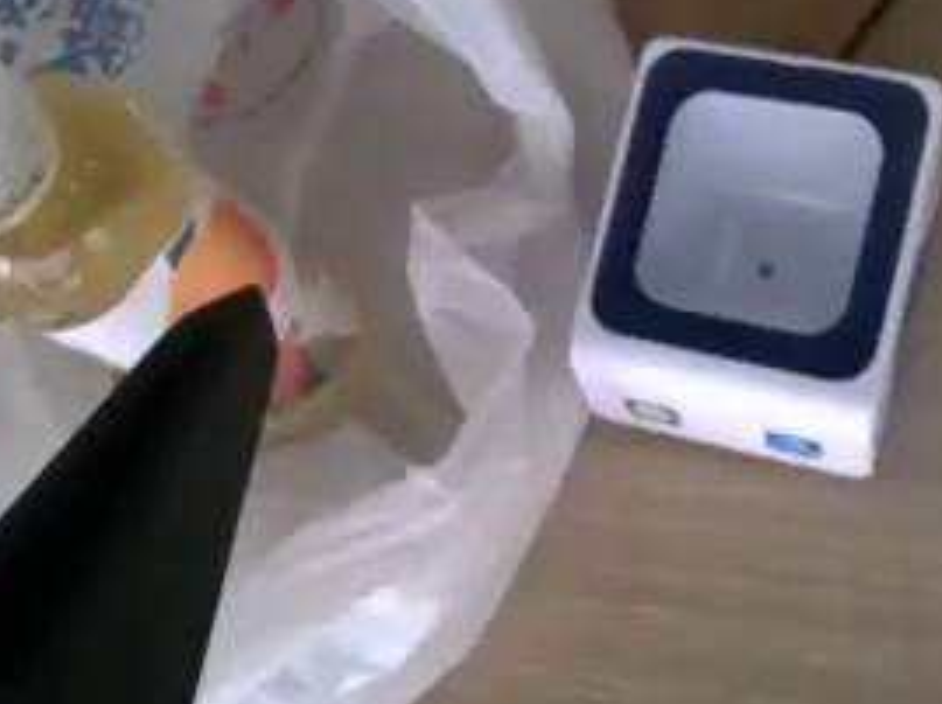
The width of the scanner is 9 centimeters.
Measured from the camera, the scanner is 33 centimeters away.
